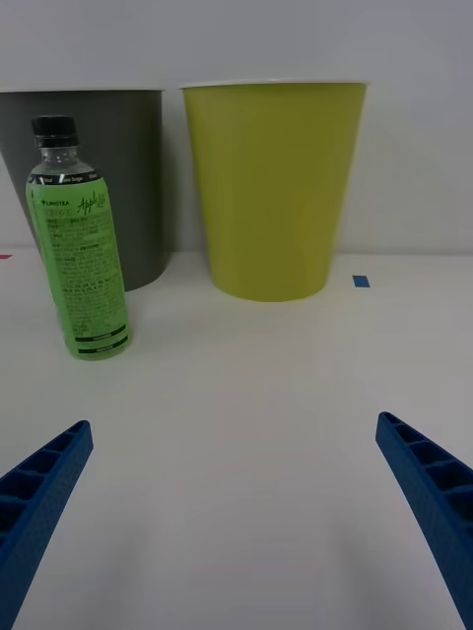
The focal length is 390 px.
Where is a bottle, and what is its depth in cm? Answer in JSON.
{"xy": [71, 213], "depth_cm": 30.1}
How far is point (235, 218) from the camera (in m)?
0.423
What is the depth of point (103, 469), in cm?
26.0
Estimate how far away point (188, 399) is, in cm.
32.0
